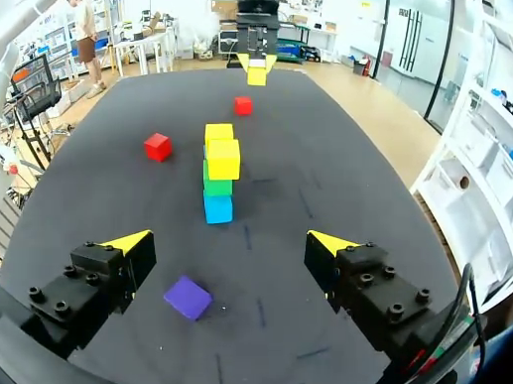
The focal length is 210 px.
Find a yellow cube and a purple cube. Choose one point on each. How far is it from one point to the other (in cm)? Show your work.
Yellow cube: at (223, 152), depth ≈ 20.1 cm
Purple cube: at (186, 296), depth ≈ 14.8 cm
Difference across the image ≈ 12.8 cm
Depth difference = 20.1 - 14.8 = 5.3 cm
Total distance = sqrt(difference across the image^2 + depth difference^2) = sqrt(12.8^2 + 5.3^2) = 13.9 cm
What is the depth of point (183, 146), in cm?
35.1
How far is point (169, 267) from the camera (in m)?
0.20
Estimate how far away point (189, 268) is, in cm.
19.6
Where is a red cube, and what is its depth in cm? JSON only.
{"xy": [157, 145], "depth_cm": 30.5}
